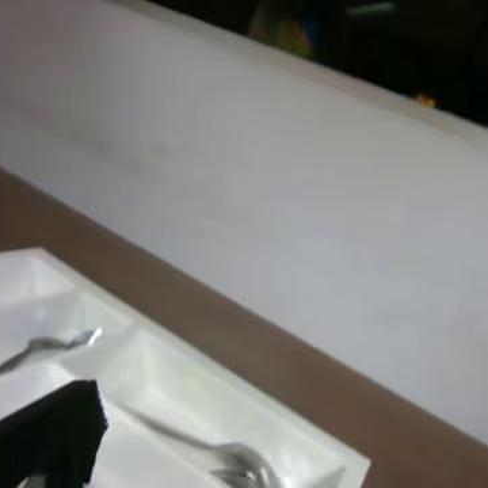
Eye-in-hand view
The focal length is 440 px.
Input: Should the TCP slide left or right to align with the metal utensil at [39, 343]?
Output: Left
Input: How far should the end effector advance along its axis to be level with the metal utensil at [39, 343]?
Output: Roughly 27.0 cm
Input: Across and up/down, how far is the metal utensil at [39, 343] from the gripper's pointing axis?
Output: 26.2 cm to the left, 19.3 cm down
